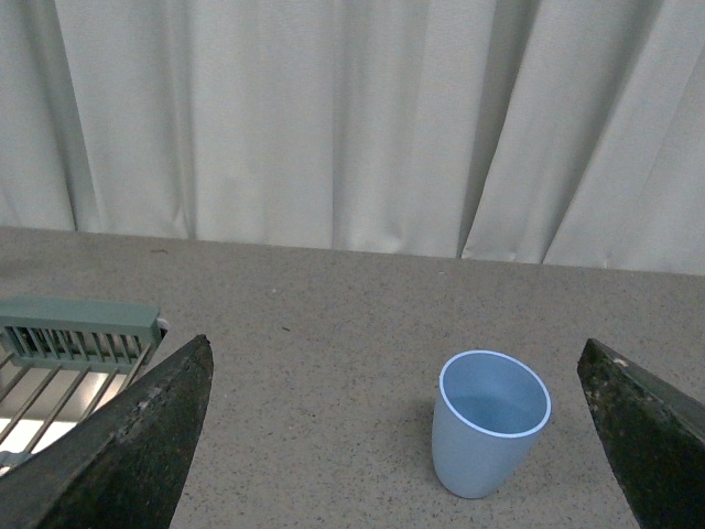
What's the actual width across the blue cup at [492, 402], in centimetres? Tell me briefly. Answer: The real-world width of the blue cup at [492, 402] is close to 7.2 centimeters.
